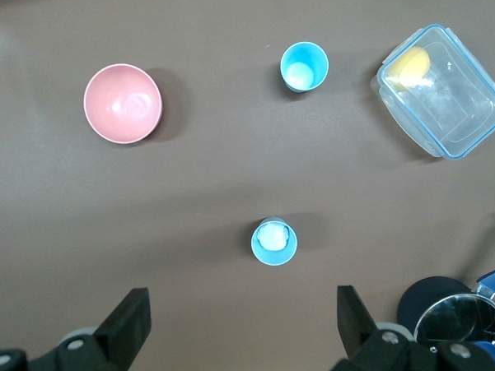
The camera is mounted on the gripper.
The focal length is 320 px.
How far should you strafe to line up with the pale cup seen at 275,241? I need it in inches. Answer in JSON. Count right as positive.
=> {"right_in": 1.3}
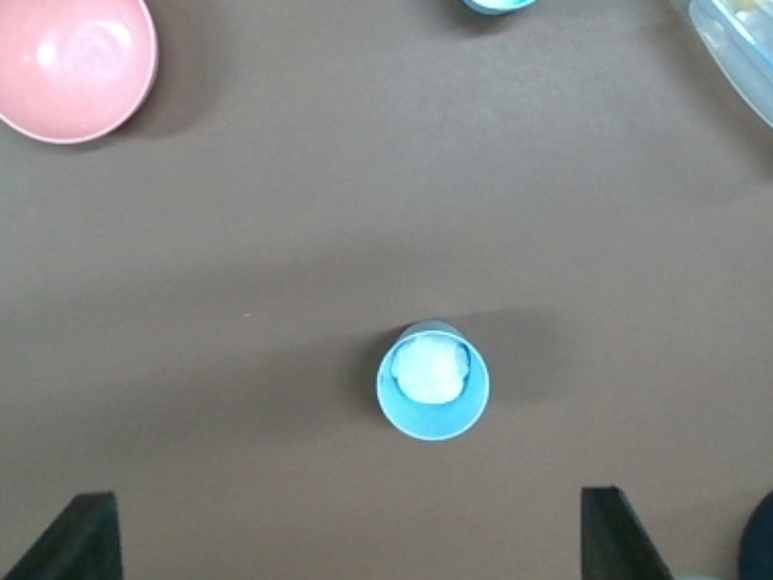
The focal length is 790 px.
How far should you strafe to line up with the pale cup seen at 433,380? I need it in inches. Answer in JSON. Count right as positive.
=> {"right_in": 1.4}
